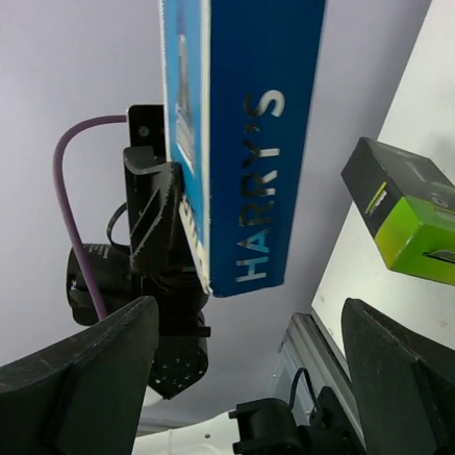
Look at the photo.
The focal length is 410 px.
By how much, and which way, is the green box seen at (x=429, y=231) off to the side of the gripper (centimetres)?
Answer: right: 15.5 centimetres
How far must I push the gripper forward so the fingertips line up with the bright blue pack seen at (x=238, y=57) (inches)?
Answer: approx. 1.3 inches
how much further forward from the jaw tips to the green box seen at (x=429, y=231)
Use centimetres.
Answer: approx. 15.2 centimetres
